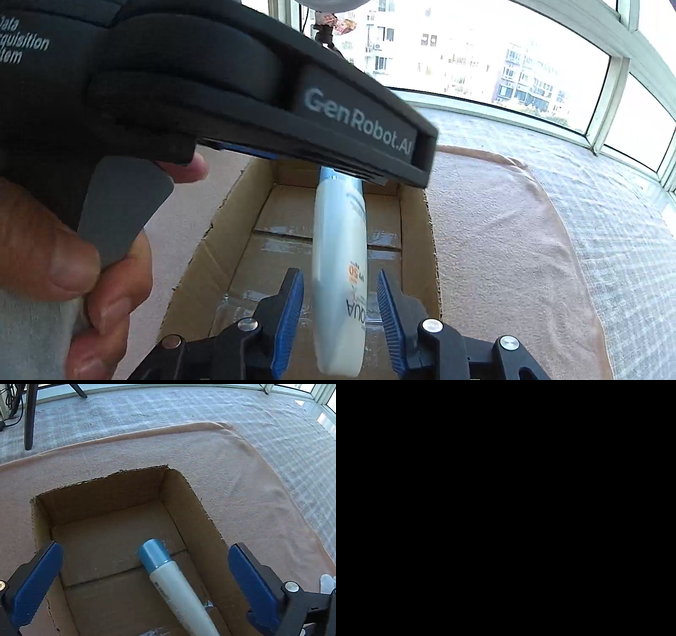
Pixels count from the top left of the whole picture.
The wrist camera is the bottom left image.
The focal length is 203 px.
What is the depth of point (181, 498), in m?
0.236
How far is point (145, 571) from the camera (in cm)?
21.3
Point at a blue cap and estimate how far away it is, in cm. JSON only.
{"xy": [154, 555], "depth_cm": 19.8}
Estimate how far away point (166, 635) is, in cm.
17.1
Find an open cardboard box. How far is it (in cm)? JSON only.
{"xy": [108, 489], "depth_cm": 21.7}
